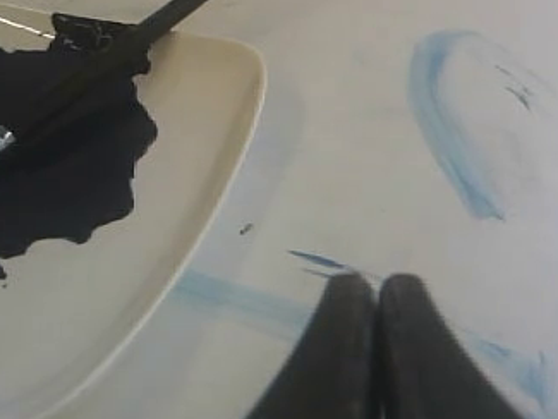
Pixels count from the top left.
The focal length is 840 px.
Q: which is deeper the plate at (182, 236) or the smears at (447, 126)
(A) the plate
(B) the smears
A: B
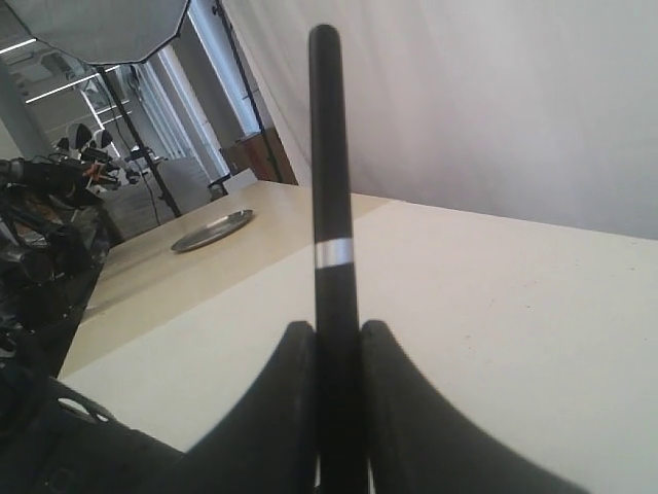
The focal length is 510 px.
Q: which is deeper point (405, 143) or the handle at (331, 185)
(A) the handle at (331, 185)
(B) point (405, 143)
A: B
